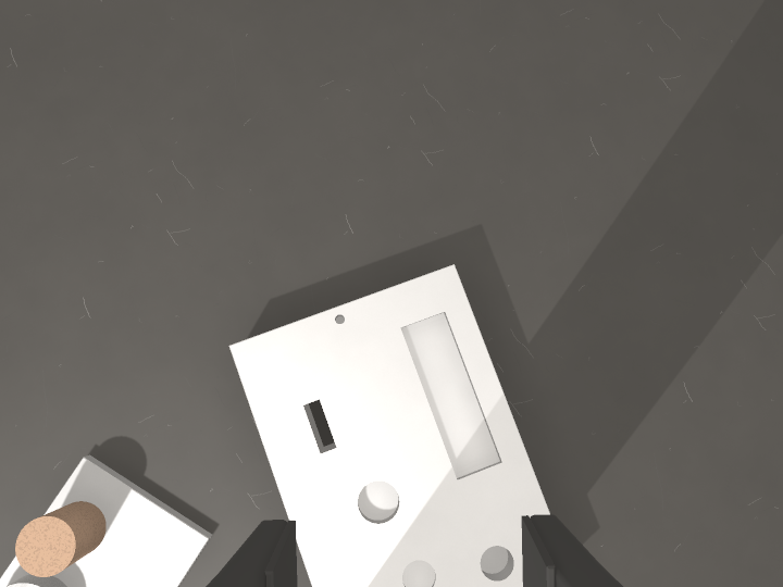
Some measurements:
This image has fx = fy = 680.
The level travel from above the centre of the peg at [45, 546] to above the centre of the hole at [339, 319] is 207 millimetres.
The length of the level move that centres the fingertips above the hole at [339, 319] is 72 millimetres.
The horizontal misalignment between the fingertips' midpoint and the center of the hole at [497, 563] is 107 millimetres.
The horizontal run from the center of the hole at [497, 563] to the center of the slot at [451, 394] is 103 millimetres.
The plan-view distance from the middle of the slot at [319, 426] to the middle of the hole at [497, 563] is 133 millimetres.
